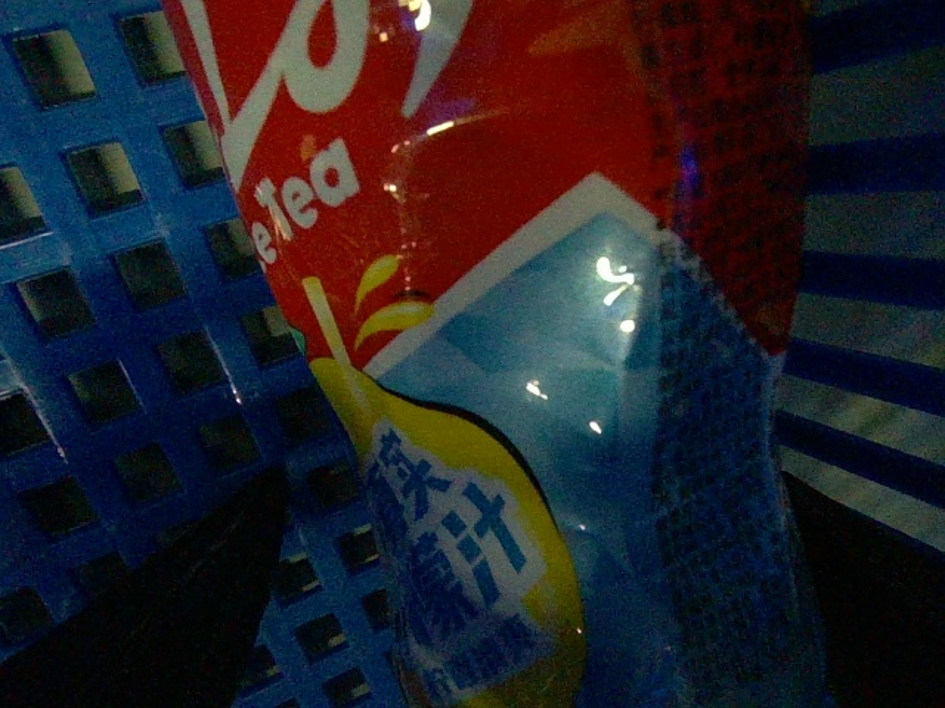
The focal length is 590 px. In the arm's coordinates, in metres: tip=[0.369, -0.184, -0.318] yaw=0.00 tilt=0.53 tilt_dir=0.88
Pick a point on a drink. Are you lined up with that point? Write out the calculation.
Drink: pixel (489, 294)
Spot straight below the gripper: (519, 492)
Gap right in the picture ≈ -0.021 m
Gap up in the picture ≈ 0.034 m
Picture right, in the arm's axes = (cos(yaw), sin(yaw)) = (cos(0.00), sin(0.00)) = (1.000, 0.000)
Picture up, in the arm's axes = (-sin(yaw), cos(yaw)) = (0.000, 1.000)
Move = gap right × picture right + gap up × picture up = -0.021 × (1.000, 0.000) + 0.034 × (0.000, 1.000) = (-0.021, 0.034) m
Goal = tip + move = (0.369, -0.184) + (-0.021, 0.034) = (0.348, -0.150) m
Distance to move = √((-0.021)² + 0.034²) = 0.040 m
Lined up (within 0.02 m)? 0.040 ≥ 0.02, so no
